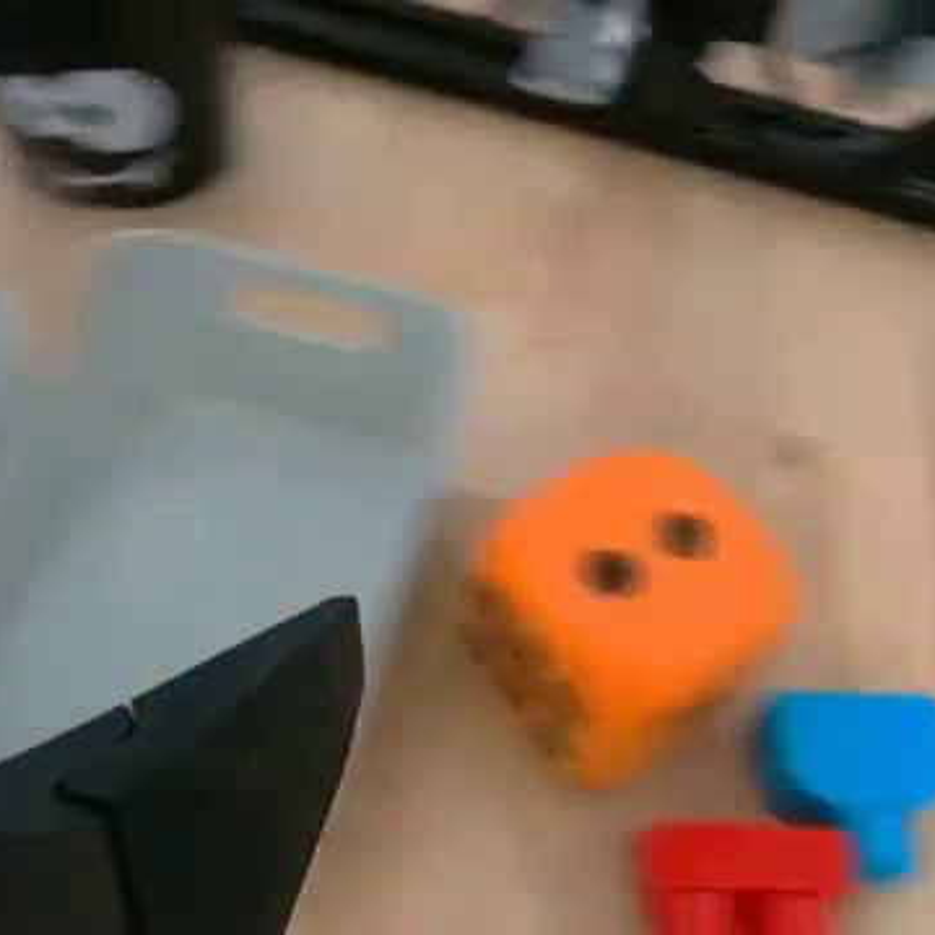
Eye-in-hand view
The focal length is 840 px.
(1) Between the orange block located at [635, 572] and the blue block located at [855, 749], which would max() with key set to pixel x return, the orange block located at [635, 572] or the blue block located at [855, 749]?
Solution: the blue block
(2) Pushing it toward the image centre, which direction does the blue block located at [855, 749] go: left or right?
Solution: left
(3) Scrolling through this picture from its lower end, which of the blue block located at [855, 749] or the orange block located at [635, 572] do you come across first?
Solution: the blue block
(4) If the red block located at [738, 879] slid sideways at a constant speed, which way, left or right, would get it out of the photo sooner?
Solution: right
(5) Pushing the orange block located at [635, 572] from its left side in the image, would it travel toward the edge or the middle of the photo?
Solution: the edge
